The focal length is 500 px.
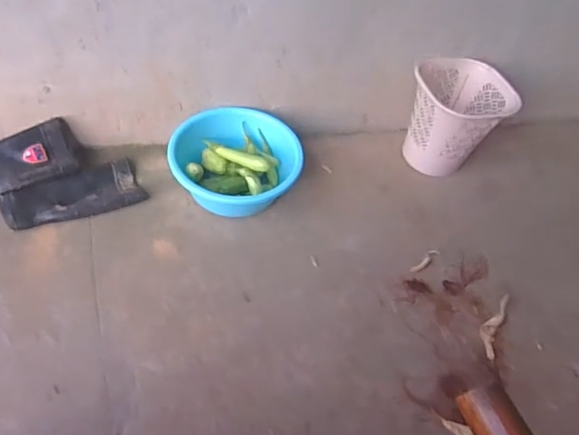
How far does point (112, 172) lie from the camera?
54.24 inches

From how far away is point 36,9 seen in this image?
110.9cm

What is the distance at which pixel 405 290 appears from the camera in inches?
52.06

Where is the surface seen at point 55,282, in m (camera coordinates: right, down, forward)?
(-0.568, 0.157, 1.171)

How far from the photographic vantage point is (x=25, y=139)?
131.3 centimetres

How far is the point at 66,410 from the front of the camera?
39.44 inches

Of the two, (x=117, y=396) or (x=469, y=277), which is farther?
(x=469, y=277)

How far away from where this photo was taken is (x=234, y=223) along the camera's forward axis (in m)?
1.33

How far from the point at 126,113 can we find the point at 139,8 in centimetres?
32.3

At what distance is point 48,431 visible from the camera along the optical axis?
972mm

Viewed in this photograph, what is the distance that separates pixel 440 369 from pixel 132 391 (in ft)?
2.32

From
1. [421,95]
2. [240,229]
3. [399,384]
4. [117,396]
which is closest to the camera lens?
[117,396]

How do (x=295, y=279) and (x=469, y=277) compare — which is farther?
(x=469, y=277)

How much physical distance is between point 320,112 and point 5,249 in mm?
974

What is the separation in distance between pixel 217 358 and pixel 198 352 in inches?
1.73

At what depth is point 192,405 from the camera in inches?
41.09

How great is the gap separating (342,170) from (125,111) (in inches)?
27.12

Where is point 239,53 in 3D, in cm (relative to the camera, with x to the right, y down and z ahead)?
(-13.8, -44.6, 135.8)

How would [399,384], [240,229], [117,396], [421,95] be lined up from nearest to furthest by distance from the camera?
[117,396] → [399,384] → [240,229] → [421,95]

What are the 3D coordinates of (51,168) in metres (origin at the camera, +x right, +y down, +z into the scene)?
(-0.624, -0.127, 1.261)

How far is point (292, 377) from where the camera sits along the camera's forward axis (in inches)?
43.99

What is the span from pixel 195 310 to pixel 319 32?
31.70 inches

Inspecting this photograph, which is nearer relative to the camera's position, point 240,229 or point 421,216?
point 240,229
